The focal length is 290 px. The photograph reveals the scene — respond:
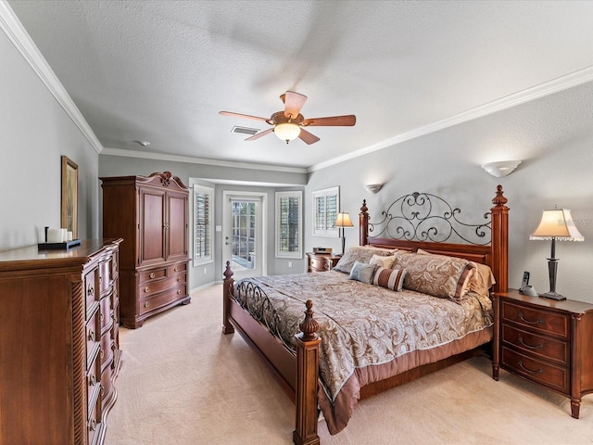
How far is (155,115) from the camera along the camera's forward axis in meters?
3.38

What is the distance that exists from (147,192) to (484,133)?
14.3 feet

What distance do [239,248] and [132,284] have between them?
9.82ft

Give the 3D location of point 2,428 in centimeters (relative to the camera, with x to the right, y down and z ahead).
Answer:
(-133, 93, 130)

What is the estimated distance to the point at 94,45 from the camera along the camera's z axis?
2.07m

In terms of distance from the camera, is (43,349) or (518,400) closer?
(43,349)

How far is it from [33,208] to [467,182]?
167 inches

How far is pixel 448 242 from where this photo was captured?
361 cm

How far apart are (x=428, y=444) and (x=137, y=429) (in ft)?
6.50

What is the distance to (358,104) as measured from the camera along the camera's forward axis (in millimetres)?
3084

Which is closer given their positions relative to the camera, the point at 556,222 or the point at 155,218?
the point at 556,222

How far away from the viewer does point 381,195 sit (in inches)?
182

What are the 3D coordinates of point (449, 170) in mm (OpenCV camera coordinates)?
(1913, -653, 3596)

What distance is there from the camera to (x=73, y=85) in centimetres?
266

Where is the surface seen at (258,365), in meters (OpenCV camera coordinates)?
(-0.39, 1.44, 2.90)

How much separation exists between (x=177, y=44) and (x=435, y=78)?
2124mm

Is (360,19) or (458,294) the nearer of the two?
(360,19)

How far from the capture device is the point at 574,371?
2.14m

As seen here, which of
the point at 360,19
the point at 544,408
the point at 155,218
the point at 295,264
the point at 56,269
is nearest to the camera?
the point at 56,269

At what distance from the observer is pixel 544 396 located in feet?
7.88

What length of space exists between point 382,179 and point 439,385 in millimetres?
2942

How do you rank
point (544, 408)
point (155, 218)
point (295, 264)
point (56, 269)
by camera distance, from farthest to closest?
point (295, 264)
point (155, 218)
point (544, 408)
point (56, 269)

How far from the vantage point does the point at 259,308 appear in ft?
9.39
